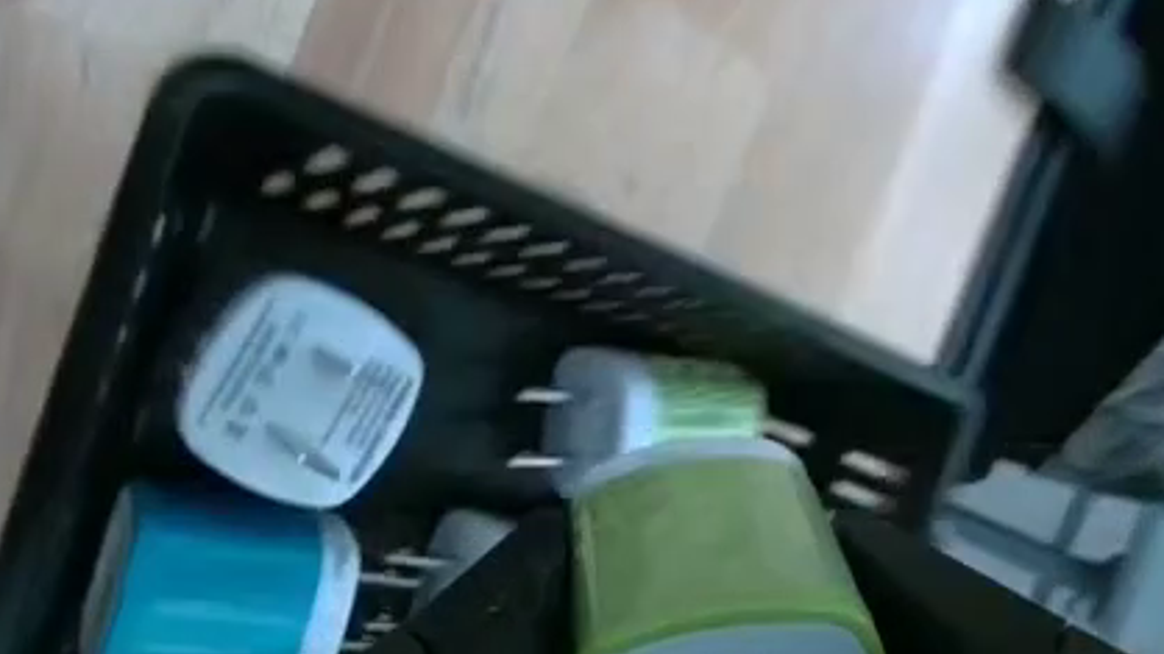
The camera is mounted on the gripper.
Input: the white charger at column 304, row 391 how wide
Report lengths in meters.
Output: I'd say 0.03m.
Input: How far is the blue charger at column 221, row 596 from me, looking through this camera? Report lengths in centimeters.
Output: About 13cm from the camera.
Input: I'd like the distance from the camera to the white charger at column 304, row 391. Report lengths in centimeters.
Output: 13cm or so.
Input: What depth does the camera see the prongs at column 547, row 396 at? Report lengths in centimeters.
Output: Approximately 18cm.
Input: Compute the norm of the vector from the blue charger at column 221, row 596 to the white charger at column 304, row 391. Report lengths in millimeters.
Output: It's about 32mm.
